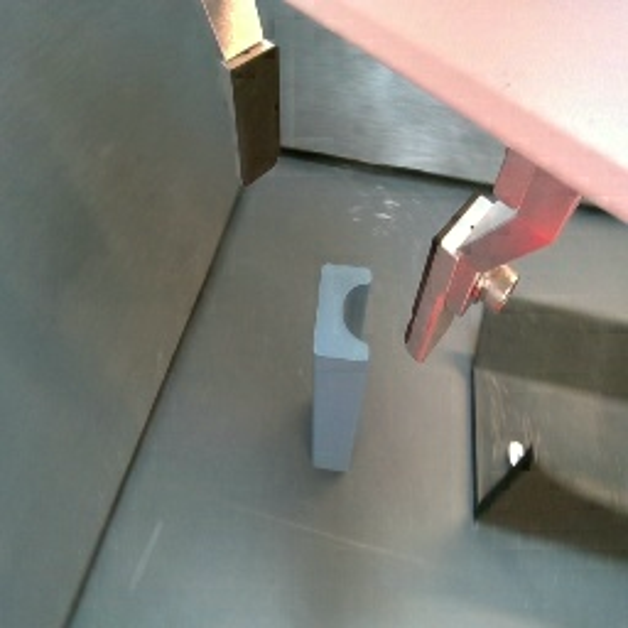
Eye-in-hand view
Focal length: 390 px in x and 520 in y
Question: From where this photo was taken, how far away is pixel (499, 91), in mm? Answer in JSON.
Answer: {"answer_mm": 64}

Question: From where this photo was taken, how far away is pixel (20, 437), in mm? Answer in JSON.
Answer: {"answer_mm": 197}

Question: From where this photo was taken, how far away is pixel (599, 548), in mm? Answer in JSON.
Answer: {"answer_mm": 206}

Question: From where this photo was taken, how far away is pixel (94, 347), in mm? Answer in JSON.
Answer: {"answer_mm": 232}

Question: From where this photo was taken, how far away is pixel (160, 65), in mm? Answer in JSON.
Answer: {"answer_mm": 304}

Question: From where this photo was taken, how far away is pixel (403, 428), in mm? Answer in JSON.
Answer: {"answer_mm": 252}

